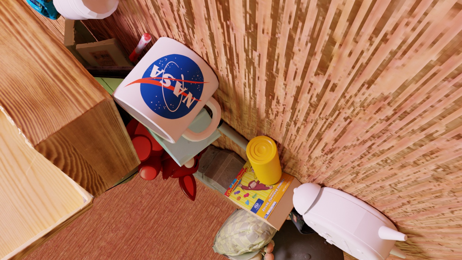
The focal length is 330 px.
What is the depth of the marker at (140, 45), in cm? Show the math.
Edge pixels: (149, 34), (129, 60)
Physical span across the view ≈ 4.6 cm
Span in the image = √((149 − 129)² + (60 − 34)²) = 33 px
Depth = focal length × physical span ÷ span in the image = 330 × 4.6 ÷ 33 = 46.0 cm
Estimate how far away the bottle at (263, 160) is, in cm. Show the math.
Edge pixels: (258, 135), (269, 185)
Physical span across the view ≈ 7.9 cm
Span in the image = √((269 − 258)² + (185 − 135)²) = 51 px
Depth = focal length × physical span ÷ span in the image = 330 × 7.9 ÷ 51 = 51.1 cm
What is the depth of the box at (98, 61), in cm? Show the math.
Edge pixels: (66, 19), (123, 78)
Physical span across the view ≈ 15.2 cm
Span in the image = √((123 − 66)² + (78 − 19)²) = 82 px
Depth = focal length × physical span ÷ span in the image = 330 × 15.2 ÷ 82 = 61.2 cm
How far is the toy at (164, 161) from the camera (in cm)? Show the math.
Edge pixels: (126, 126), (201, 156)
Physical span across the view ≈ 16.5 cm
Span in the image = √((201 − 126)² + (156 − 126)²) = 81 px
Depth = focal length × physical span ÷ span in the image = 330 × 16.5 ÷ 81 = 67.2 cm
